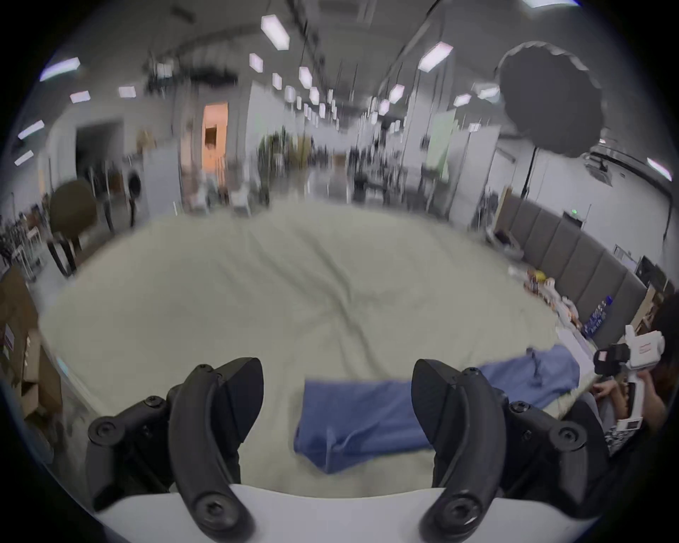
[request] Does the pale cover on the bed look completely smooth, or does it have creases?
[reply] It has creases, with wrinkles running through the middle.
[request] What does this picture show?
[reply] A robot gripper is held over a bed with a pale cover and a piece of blue fabric on it, in a large room with many ceiling lights.
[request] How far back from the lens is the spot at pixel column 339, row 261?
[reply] 21.3 in
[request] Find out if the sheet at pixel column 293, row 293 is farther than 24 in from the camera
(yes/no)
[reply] No
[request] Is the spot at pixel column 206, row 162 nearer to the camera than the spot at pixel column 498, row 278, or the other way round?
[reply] The spot at pixel column 498, row 278
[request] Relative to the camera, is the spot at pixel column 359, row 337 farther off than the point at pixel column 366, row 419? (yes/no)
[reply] Yes
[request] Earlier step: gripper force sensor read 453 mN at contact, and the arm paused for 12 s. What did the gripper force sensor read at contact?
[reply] The gripper force sensor read 453 mN at contact.
